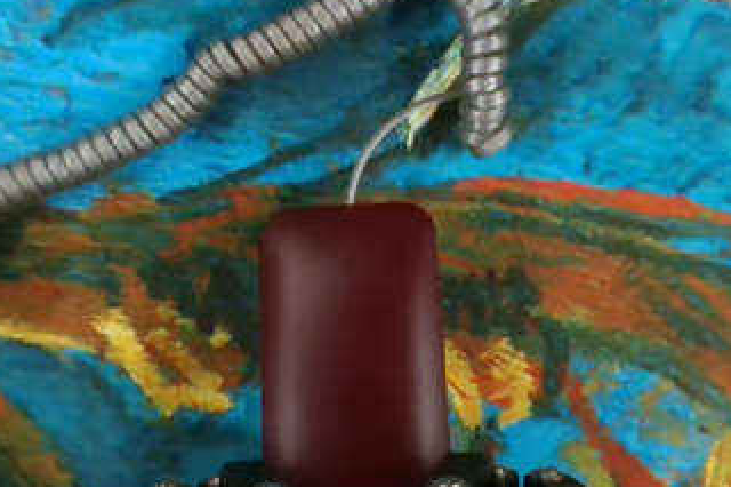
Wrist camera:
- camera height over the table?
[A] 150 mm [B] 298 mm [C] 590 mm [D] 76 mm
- [B] 298 mm
